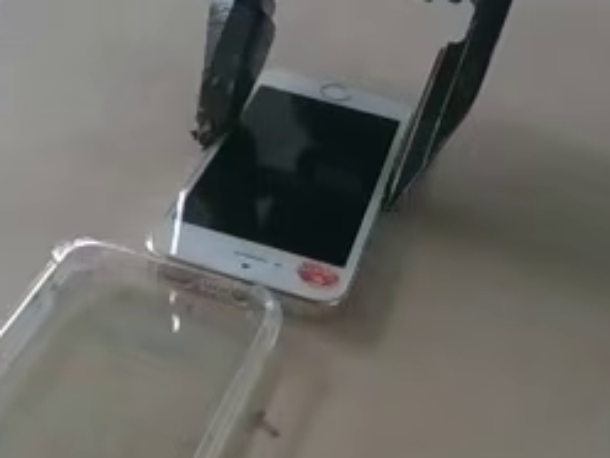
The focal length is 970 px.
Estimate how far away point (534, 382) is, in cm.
24.0
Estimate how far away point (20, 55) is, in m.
0.34
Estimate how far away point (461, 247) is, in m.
0.28
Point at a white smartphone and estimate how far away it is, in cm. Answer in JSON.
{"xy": [279, 205], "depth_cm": 27.8}
